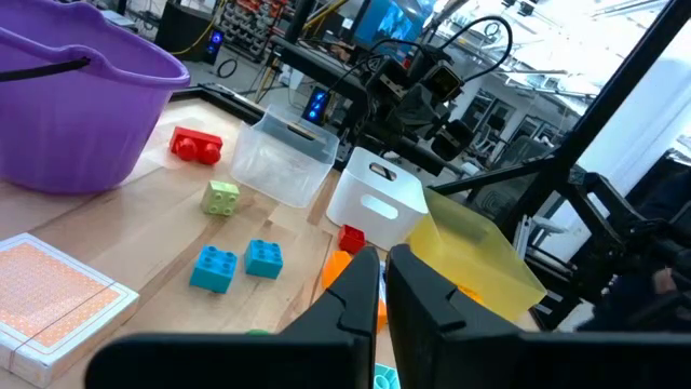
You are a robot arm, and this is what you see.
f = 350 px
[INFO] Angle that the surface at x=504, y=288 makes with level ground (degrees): 90
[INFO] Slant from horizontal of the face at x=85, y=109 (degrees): 74
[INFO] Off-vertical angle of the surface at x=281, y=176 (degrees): 9
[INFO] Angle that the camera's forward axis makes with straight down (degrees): 69
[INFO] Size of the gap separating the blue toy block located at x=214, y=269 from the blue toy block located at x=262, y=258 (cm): 1.9
